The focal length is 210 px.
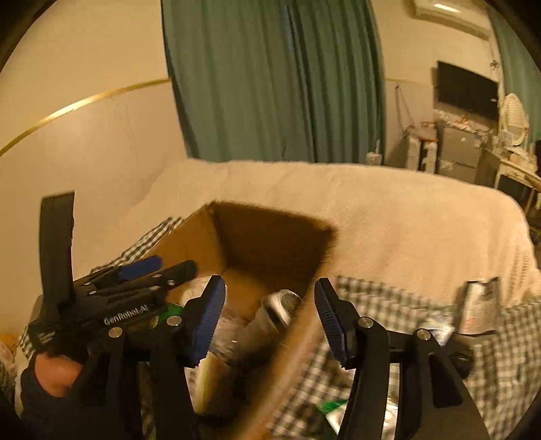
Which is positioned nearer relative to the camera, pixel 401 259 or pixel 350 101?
pixel 401 259

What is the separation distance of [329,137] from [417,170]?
3.396ft

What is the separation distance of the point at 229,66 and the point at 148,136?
745mm

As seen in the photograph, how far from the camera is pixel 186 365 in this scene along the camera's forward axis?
0.201 feet

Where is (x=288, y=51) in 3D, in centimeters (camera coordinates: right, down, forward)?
(18.4, -175.9, 154.8)

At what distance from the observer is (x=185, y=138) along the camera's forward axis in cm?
91.2

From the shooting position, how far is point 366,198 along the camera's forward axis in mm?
411

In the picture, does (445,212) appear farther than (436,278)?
Yes

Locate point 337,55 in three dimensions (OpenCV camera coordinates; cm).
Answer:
(66.5, -168.8, 145.0)

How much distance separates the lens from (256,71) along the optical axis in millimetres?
1240

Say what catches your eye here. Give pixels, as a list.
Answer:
- white round plug adapter (280,304)

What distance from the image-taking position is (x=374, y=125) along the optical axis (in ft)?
5.592

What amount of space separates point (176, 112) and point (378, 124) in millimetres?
1801

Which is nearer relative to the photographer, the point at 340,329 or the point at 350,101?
the point at 340,329

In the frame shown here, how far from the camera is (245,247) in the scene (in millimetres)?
352

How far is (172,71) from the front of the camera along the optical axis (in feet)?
2.355

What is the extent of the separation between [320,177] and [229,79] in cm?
104.4

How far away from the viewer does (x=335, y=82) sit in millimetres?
1648
